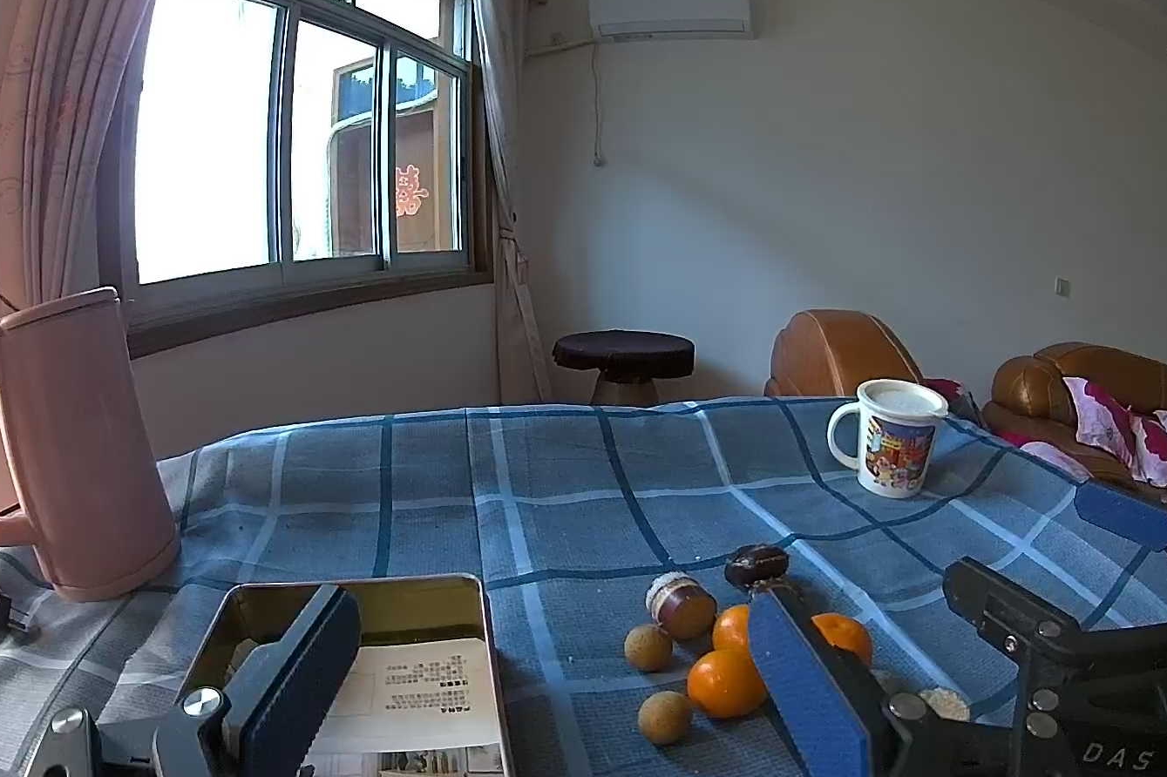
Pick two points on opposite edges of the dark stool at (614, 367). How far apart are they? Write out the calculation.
Real size ≈ 56.6 cm
Endpoints: (560, 365), (692, 371)
Size in pixels = √((692 - 560)² + (371 - 365)²) = 132 px
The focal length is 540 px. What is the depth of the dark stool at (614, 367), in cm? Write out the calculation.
Distance = focal length × real size / size in pixels = 540 × 56.6 / 132 = 231.5 cm
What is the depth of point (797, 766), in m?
0.20
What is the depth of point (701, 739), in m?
0.22
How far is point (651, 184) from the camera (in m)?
2.40
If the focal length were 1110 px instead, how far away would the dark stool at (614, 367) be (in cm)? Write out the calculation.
Distance = focal length × real size / size in pixels = 1110 × 56.6 / 132 = 476.0 cm
